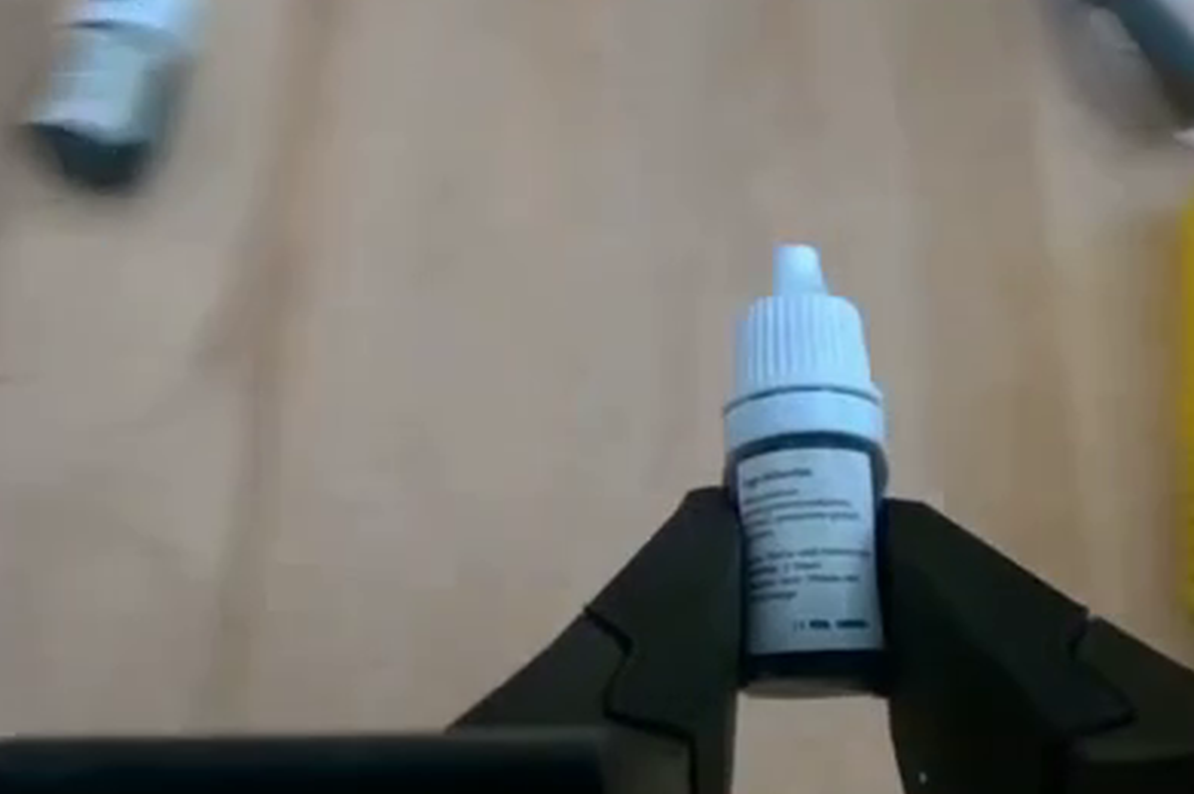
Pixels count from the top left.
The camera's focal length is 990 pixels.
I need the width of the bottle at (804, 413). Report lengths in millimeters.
16 millimeters

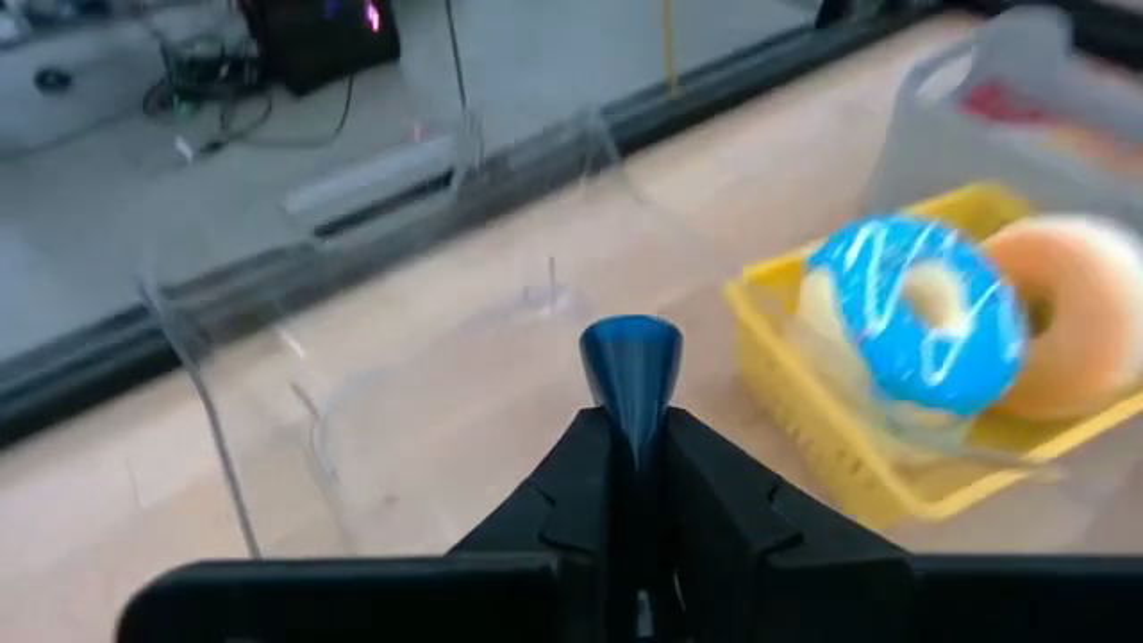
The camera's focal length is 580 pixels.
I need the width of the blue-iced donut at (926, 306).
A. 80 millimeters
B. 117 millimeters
A. 80 millimeters

